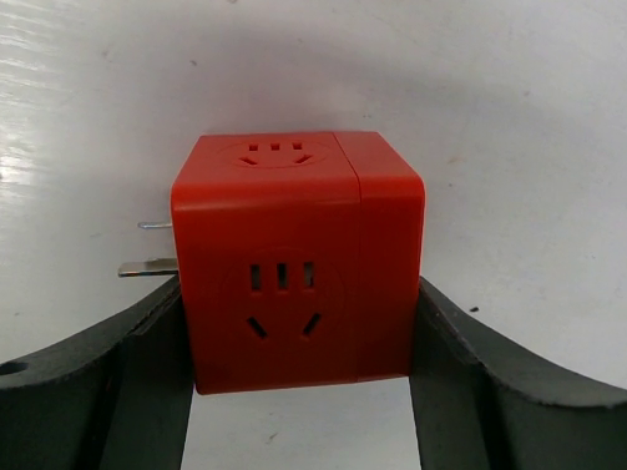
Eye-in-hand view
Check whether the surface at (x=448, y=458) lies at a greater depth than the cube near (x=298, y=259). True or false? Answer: False
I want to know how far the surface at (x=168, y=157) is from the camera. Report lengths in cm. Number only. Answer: 15.9
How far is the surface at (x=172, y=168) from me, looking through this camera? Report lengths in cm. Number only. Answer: 16.0
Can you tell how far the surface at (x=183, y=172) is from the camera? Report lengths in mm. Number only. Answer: 117
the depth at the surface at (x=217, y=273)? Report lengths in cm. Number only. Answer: 11.1
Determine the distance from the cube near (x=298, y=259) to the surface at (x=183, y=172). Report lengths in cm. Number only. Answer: 3.5
